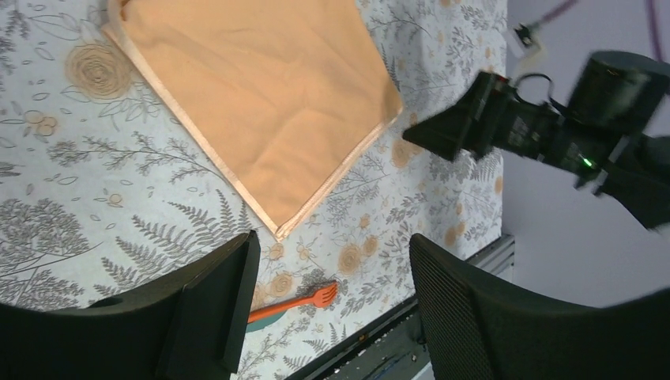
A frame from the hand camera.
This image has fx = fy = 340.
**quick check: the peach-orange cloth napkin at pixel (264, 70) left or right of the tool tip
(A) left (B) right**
A

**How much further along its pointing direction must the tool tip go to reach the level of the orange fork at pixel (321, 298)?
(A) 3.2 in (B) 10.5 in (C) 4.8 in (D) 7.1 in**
A

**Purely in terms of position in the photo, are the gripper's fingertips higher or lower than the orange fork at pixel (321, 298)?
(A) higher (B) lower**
A

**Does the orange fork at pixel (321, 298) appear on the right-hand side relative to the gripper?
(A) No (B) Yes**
A

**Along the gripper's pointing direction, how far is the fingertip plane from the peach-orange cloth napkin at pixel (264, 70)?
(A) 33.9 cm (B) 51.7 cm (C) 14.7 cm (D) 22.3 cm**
D

